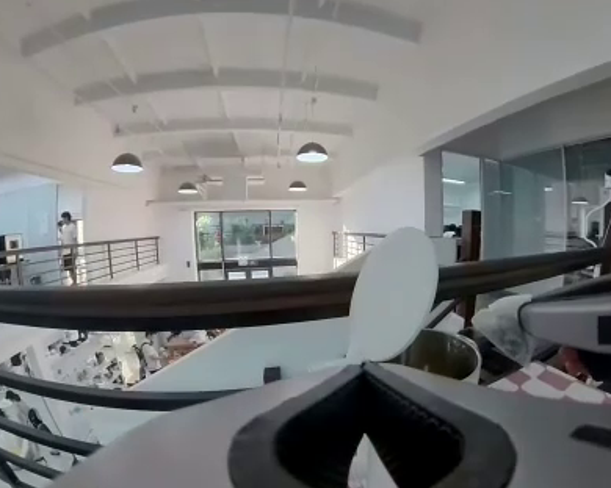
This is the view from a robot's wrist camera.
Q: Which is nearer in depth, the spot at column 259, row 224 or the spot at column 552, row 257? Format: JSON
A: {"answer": "spot at column 552, row 257"}
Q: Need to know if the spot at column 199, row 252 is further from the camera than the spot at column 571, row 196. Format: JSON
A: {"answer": true}
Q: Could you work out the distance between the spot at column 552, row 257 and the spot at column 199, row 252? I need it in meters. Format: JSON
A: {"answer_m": 6.37}
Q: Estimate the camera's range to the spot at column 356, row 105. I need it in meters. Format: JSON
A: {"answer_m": 4.09}
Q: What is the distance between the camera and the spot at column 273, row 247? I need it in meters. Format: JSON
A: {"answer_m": 6.09}
